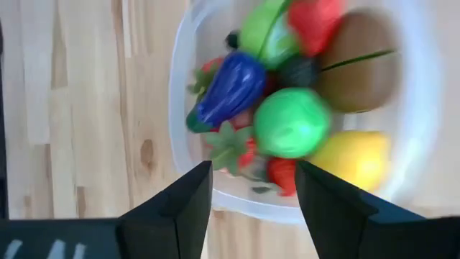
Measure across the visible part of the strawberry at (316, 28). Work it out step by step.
Real size ~ 2.5 cm
Edge pixels: (292, 28), (336, 28)
Size in the image = 336 - 292 = 44 px
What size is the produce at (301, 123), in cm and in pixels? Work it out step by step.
Real size ~ 4.9 cm
Edge pixels: (254, 123), (329, 123)
Size in the image = 329 - 254 = 75 px
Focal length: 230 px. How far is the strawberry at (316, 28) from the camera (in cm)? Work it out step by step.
Depth = focal length * real size / size in the image = 230 * 2.5 / 44 = 13.1 cm
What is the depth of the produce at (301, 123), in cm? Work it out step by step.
Depth = focal length * real size / size in the image = 230 * 4.9 / 75 = 15.0 cm
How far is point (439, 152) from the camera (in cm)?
15.9
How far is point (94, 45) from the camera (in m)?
0.267
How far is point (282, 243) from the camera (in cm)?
19.8
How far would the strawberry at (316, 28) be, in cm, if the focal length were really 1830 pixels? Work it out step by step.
Depth = focal length * real size / size in the image = 1830 * 2.5 / 44 = 104.0 cm
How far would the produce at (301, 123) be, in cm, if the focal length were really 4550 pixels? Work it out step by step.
Depth = focal length * real size / size in the image = 4550 * 4.9 / 75 = 297.3 cm
